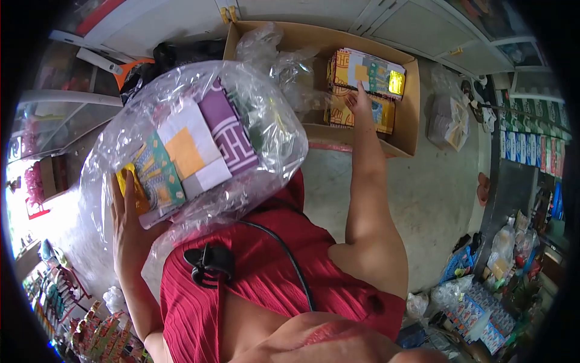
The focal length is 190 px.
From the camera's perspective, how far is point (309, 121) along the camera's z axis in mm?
762

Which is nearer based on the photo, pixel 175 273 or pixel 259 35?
pixel 175 273

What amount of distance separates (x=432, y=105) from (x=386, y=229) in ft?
3.365

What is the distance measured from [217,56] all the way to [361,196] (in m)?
0.638

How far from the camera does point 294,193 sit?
0.482 m

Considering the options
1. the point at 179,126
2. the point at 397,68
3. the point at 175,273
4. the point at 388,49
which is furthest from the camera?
the point at 397,68

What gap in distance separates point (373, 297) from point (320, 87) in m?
0.795

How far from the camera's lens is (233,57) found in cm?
49.8

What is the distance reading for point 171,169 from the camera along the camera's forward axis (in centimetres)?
24.1

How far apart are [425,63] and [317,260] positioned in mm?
1276

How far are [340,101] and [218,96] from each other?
0.573m

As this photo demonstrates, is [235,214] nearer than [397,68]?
Yes

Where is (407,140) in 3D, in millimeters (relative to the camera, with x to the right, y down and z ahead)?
(438, -176, 596)

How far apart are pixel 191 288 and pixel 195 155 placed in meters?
0.172

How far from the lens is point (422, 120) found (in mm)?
826

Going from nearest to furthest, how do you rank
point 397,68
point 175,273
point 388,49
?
point 175,273 → point 388,49 → point 397,68

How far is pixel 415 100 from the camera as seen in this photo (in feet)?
1.774

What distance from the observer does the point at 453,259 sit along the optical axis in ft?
3.568

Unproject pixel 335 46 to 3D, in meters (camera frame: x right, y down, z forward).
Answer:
(0.162, -0.531, 0.546)

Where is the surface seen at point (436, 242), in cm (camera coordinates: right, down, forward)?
(108.4, 41.6, 104.2)

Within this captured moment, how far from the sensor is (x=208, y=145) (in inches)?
8.65

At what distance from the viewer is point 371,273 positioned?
175mm

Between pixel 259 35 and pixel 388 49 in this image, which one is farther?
pixel 388 49
